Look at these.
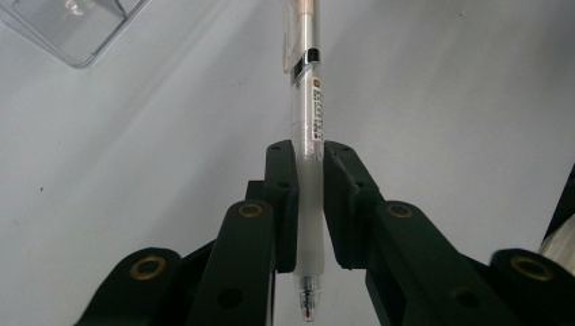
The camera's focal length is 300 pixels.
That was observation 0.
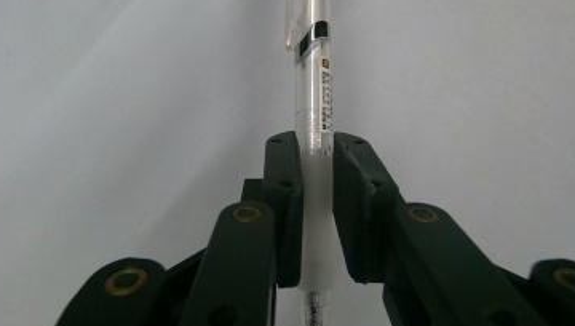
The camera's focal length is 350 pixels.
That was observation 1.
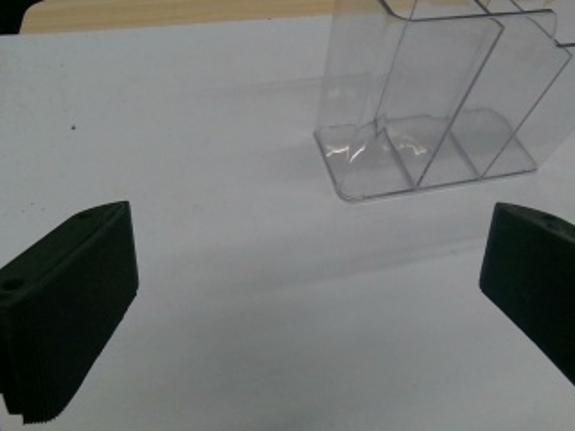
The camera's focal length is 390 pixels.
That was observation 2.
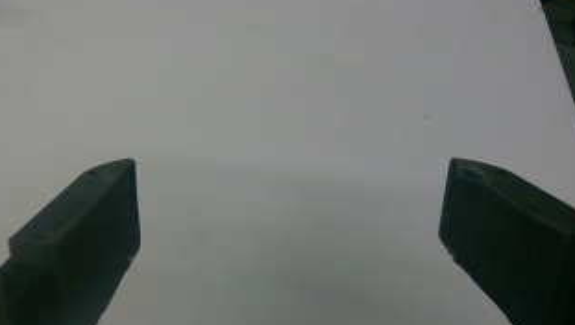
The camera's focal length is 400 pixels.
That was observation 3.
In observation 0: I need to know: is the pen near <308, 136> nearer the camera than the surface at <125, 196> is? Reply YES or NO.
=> YES
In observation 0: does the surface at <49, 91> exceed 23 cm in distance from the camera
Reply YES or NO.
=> NO
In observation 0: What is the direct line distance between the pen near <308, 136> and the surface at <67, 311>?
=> 15.7 cm
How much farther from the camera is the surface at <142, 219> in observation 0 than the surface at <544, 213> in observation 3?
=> 8.9 cm
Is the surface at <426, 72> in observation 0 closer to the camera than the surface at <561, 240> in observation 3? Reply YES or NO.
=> NO
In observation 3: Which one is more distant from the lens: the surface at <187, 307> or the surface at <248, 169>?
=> The surface at <248, 169>
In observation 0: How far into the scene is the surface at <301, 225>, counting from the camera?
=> 9.8 cm
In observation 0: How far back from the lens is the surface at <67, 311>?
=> 15.1 cm
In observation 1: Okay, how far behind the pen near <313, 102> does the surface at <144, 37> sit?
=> 5.0 cm
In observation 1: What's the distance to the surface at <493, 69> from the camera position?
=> 15.7 cm
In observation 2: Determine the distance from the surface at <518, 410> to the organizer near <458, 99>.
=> 13.3 cm
